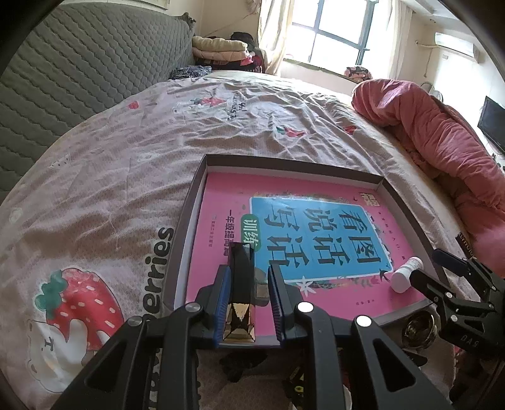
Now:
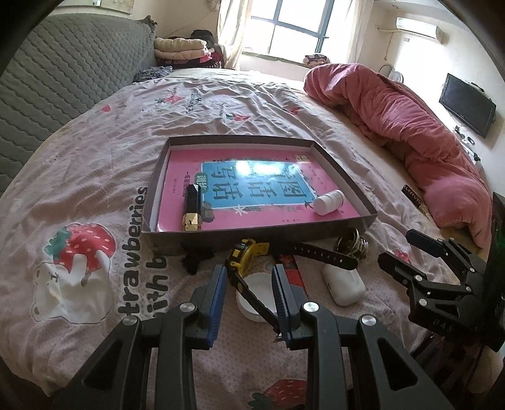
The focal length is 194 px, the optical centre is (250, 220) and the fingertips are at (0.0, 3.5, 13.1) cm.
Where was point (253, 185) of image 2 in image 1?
[321, 243]
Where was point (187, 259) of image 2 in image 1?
[229, 360]
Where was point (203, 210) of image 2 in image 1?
[256, 285]
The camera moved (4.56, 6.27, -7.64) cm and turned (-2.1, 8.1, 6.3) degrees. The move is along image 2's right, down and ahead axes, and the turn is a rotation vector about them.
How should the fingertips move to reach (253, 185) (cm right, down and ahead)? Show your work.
In image 1: (321, 243)
Lens distortion: small
Corrected for the turn = (321, 243) rotated by (2.1, -8.1, -6.3) degrees = (293, 229)
Disparity in y = 229 - 185 = 44 px
Pixels from centre = 229 - 220 = 9 px
Depth = (focal length * move down - pixels from centre * move ahead) / disparity = (194 * 6.27 - 9 * (-7.64)) / 44 = (1216.38 - (-68.76)) / 44 = 1285.14 / 44 = 29.2 cm
Right of the camera = (x - centre x) * depth / focal length = (253 - 250) * 29.2 / 194 = 0.5 cm
Down from the camera = (y - centre y) * depth / focal length = (185 - 220) * 29.2 / 194 = -5.3 cm
Offset = (right, down, depth) - fingertips = (0.5, -5.3, 29.2) - (0.0, 3.5, 13.1) = (0.5, -8.8, 16.1) cm
Would closing now pinch that exact spot? no
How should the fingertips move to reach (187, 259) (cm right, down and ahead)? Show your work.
In image 1: (229, 360)
Lens distortion: too large to triangulate
Depth ≈ 18.7 cm
Right of the camera ≈ -6.4 cm
Down from the camera ≈ 3.9 cm
Offset = (right, down, depth) - fingertips = (-6.4, 3.9, 18.7) - (0.0, 3.5, 13.1) = (-6.4, 0.4, 5.6) cm
Would closing now pinch that exact spot? no
